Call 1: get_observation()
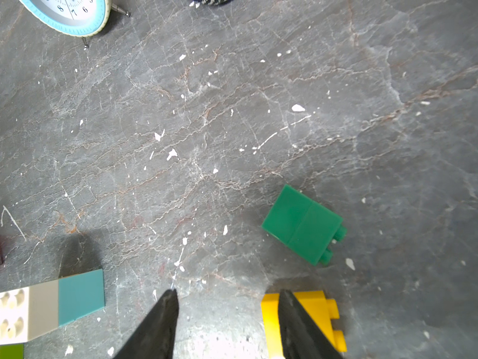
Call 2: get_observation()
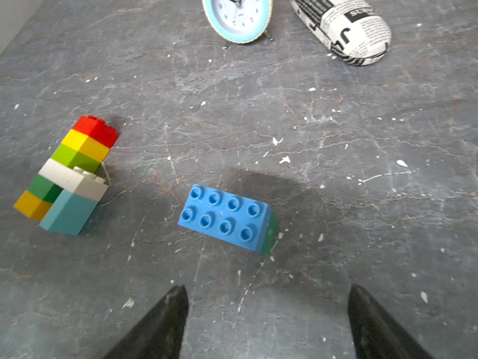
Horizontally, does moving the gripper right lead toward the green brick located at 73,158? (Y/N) N.
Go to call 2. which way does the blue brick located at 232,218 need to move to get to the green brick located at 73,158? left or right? Left.
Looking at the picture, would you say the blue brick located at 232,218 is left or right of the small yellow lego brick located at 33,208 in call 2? Right.
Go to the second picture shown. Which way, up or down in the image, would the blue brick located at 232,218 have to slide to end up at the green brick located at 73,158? Up.
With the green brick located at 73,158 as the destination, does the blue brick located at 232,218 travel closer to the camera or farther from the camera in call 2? Farther.
